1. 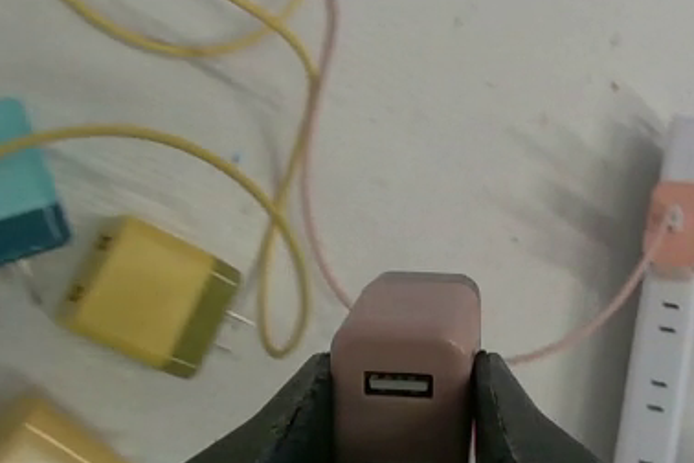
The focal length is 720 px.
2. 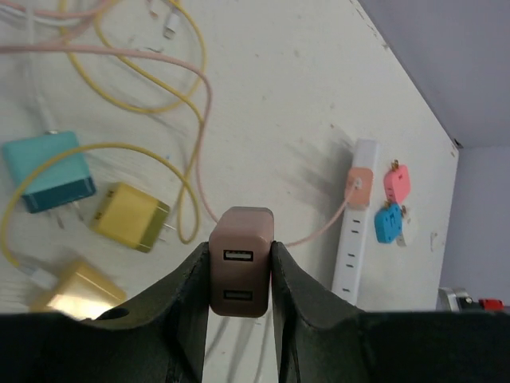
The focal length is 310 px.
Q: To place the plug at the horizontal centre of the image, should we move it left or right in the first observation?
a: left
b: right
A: b
